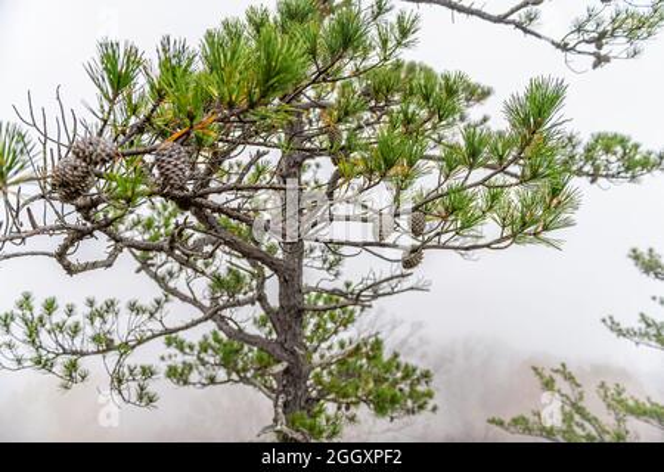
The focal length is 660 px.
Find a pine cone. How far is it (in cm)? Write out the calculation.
Pixel: (93, 151)
Opposite edges: (71, 146), (117, 154)
Apparent size = sqrt((117 - 71)^2 + (154 - 146)^2) = 47 px
True size ≈ 6.2 cm
Depth = focal length * true size / apparent size = 660 * 6.2 / 47 = 87.1 cm
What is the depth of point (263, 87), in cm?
92.3
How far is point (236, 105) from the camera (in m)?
0.94
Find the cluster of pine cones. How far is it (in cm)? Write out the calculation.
Pixel: (105, 154)
Opposite edges: (53, 170), (189, 162)
Apparent size = sqrt((189 - 53)^2 + (170 - 162)^2) = 136 px
True size ≈ 18.4 cm
Depth = focal length * true size / apparent size = 660 * 18.4 / 136 = 89.3 cm
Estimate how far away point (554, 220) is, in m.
1.22
